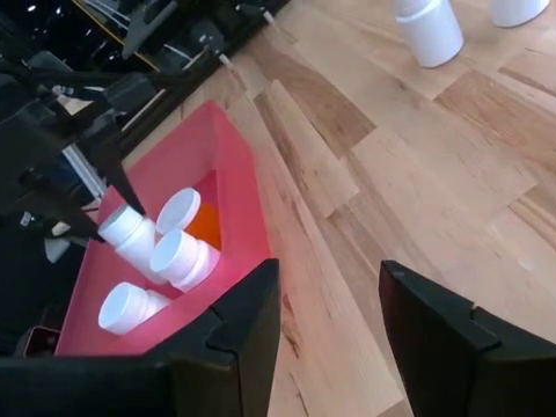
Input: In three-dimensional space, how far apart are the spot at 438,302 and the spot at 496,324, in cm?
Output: 1.2 cm
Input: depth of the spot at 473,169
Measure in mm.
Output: 236 mm
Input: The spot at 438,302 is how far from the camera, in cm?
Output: 7.4 cm
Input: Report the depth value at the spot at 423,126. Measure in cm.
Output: 28.6 cm
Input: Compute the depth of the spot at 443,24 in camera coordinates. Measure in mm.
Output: 290 mm
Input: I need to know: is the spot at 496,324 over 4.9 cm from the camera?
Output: yes
